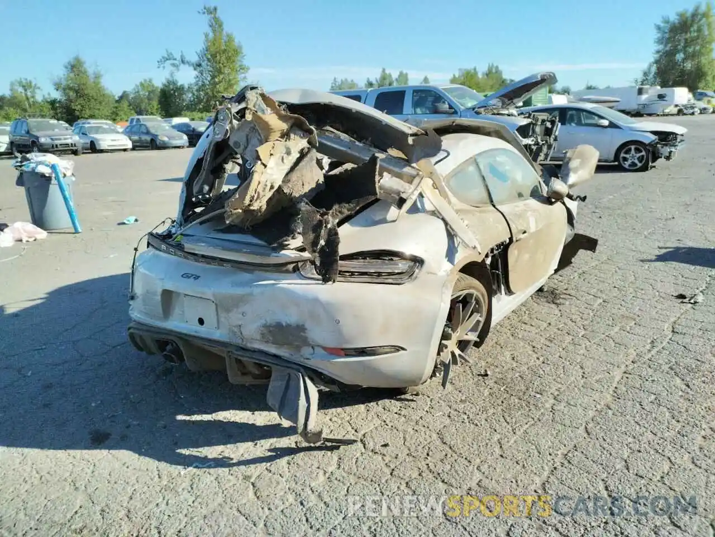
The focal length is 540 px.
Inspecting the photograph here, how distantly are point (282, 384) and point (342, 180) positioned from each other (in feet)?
4.18

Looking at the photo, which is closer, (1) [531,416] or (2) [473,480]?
(2) [473,480]

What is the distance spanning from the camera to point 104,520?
2.47 meters

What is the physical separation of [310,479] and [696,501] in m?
1.80

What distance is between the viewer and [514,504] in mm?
2494

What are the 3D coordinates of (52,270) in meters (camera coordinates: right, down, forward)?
(-3.63, 0.02, 6.40)

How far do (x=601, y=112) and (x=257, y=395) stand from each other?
42.6 ft

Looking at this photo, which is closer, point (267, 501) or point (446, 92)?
point (267, 501)

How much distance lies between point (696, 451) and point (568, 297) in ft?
7.60

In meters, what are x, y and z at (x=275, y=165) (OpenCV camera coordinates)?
(-0.43, -0.54, 2.85)

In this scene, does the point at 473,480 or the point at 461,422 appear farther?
the point at 461,422

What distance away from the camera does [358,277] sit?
2.85 m

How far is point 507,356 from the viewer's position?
393 centimetres

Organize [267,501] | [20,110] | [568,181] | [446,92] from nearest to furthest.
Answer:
[267,501] < [568,181] < [446,92] < [20,110]

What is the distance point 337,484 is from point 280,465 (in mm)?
350

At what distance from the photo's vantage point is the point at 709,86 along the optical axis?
73.9 meters

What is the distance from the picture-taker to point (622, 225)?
7699 millimetres

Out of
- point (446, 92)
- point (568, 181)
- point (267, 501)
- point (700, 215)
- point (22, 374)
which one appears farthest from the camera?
point (446, 92)

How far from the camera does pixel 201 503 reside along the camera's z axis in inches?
101

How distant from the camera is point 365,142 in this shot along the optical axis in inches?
142

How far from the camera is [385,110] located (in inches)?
529

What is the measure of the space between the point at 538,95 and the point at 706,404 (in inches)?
667

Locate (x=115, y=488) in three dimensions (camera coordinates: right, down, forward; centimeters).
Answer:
(-120, 109, 268)
